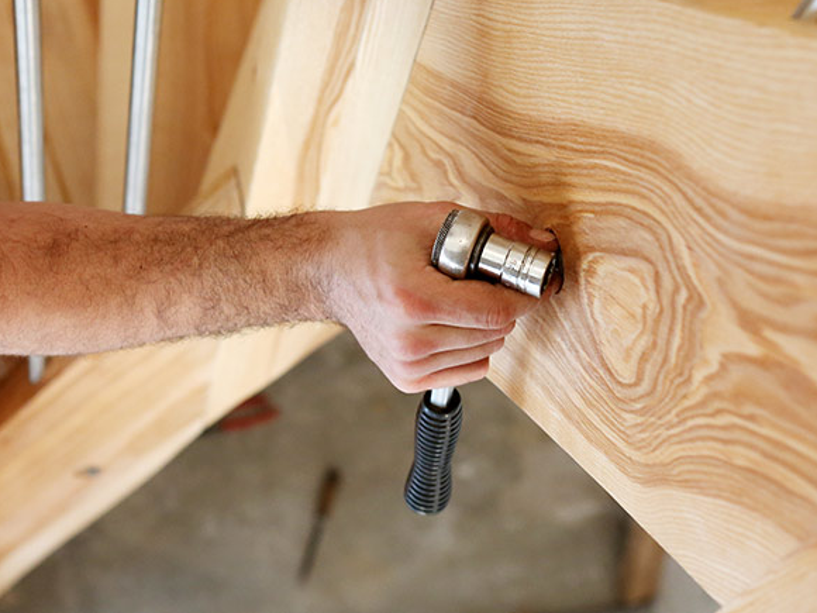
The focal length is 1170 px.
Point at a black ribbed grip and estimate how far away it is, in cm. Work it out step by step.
Location: (433, 455)
Edges: (423, 513), (454, 389)
Span in pixels = √((454 − 423)² + (513 − 389)²) = 128 px
Real span ≈ 7.2 cm
Distance = focal length × real span / span in pixels = 1170 × 7.2 / 128 = 65.8 cm
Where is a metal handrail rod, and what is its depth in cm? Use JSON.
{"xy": [26, 38], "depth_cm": 75.1}
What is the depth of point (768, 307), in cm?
43.7
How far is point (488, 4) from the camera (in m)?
0.56
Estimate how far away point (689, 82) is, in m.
0.45
